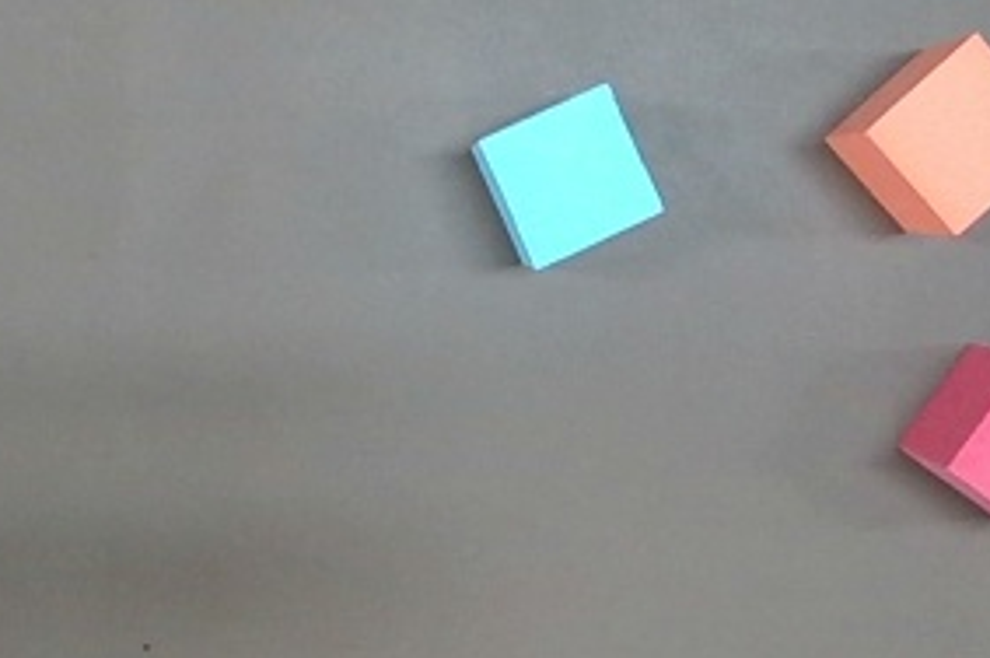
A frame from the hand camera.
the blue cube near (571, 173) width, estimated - 6 cm.
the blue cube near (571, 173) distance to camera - 57 cm.
